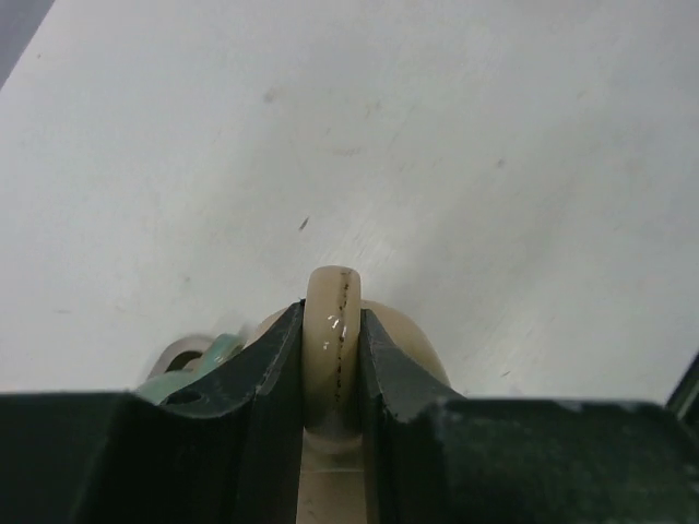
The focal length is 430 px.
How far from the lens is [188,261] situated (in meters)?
0.406

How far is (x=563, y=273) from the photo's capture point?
36.9cm

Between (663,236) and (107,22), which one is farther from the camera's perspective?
(107,22)

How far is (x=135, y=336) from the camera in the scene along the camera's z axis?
40.7 centimetres

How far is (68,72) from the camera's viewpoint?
43.0cm

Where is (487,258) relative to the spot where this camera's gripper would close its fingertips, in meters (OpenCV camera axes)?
(0.128, -0.025, 0.227)

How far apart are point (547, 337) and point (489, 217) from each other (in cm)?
11.5

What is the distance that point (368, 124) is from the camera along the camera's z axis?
395mm

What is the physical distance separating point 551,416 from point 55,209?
501 millimetres

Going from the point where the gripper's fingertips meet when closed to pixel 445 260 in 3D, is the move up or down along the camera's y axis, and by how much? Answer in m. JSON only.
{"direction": "up", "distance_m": 0.023}

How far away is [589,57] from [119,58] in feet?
1.463

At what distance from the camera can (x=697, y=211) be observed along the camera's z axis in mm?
360

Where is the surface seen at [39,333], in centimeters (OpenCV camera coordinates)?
(-30.2, 6.5, 41.7)

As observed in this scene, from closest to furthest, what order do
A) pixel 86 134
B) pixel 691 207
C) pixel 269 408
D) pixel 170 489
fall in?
pixel 170 489 < pixel 269 408 < pixel 691 207 < pixel 86 134

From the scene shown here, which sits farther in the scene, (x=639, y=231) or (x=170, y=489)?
(x=639, y=231)

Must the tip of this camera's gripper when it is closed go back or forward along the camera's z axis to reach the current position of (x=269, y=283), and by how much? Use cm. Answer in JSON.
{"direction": "forward", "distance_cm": 24.7}

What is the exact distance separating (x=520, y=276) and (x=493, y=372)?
87mm

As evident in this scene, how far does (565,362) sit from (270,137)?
1.091 ft

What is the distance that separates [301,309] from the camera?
0.128m

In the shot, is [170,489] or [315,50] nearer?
[170,489]

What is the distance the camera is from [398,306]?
38.3 centimetres

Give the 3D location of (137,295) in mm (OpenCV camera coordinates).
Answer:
(-201, 27, 409)

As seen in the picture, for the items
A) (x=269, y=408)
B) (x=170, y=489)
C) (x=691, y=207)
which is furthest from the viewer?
(x=691, y=207)

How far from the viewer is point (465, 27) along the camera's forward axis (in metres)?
0.390

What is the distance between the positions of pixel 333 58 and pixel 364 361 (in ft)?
1.237

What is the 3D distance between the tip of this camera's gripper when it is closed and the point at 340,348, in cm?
4.8

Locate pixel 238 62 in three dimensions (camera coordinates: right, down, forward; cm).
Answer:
(-10.5, -19.7, 41.1)
